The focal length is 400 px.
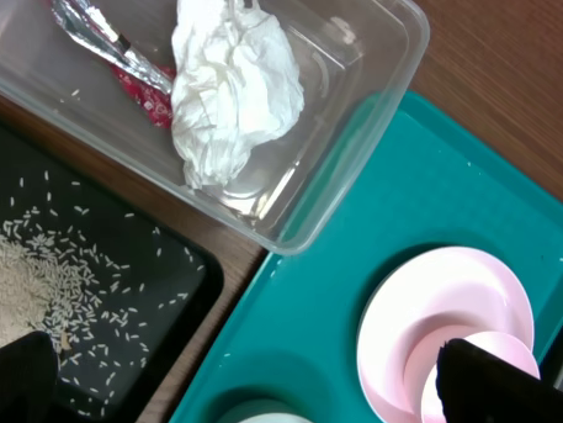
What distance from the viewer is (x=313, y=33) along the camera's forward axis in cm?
34.8

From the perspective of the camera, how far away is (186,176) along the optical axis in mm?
306

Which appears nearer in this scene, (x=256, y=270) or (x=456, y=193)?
(x=256, y=270)

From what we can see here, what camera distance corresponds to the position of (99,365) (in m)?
0.320

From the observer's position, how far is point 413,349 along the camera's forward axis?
0.386m

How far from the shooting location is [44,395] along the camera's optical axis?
3.41 inches

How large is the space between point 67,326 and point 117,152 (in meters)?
0.150

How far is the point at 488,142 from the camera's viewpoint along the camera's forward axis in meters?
0.411

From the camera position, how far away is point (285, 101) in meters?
0.312

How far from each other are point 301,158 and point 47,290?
0.780 feet

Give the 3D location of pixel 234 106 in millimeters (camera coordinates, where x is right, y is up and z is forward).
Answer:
(-35, 77, 293)

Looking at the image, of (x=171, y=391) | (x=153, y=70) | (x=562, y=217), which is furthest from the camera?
(x=562, y=217)

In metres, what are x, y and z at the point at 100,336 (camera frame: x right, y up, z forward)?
(-0.150, -0.103, 0.319)

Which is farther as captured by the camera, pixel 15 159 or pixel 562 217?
pixel 562 217

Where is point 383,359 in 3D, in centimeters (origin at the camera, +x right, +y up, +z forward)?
(9.5, -13.9, 38.3)

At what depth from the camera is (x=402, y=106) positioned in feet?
1.241

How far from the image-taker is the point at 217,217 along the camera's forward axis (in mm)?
324

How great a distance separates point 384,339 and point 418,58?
248mm

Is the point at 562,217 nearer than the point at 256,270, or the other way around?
the point at 256,270

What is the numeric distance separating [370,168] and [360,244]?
71 millimetres

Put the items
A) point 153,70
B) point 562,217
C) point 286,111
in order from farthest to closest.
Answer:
point 562,217
point 286,111
point 153,70

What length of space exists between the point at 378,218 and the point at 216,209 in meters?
0.154

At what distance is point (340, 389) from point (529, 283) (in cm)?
22.6
